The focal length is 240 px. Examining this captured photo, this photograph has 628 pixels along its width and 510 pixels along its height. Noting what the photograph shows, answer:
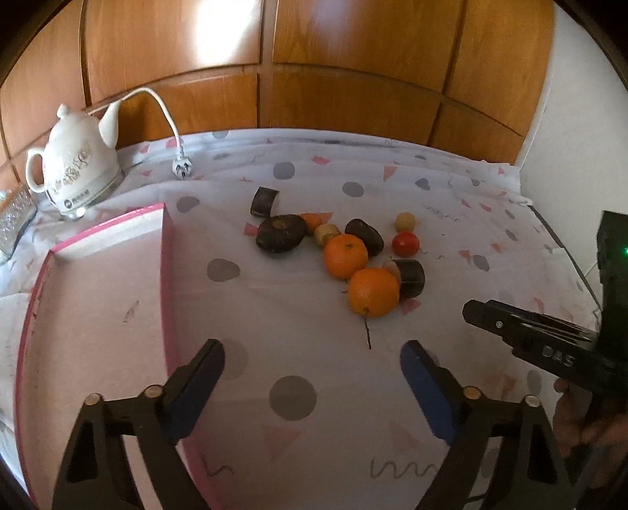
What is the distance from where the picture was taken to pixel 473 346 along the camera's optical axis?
17.8 centimetres

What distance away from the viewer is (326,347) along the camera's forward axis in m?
0.168

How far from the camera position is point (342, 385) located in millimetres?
151

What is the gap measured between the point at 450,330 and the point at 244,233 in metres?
0.220

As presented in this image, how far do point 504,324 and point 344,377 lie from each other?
0.122 meters

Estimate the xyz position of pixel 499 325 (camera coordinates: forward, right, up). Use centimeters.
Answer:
(13.3, 13.6, -3.8)

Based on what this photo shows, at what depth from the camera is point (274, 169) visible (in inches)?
12.14

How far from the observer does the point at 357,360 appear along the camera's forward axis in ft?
0.540

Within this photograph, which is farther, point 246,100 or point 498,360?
point 246,100

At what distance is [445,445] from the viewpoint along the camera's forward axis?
4.74 inches

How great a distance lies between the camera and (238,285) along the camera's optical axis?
0.639 feet

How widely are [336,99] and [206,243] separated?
377mm

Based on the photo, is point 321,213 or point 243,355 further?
point 321,213

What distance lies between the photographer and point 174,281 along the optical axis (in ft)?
0.614

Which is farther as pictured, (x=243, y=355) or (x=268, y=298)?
(x=268, y=298)

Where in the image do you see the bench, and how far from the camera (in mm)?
[314,334], 175 mm

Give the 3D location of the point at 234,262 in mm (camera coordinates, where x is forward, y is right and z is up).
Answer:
(210, -70, 10)

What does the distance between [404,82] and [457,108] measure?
0.159 m
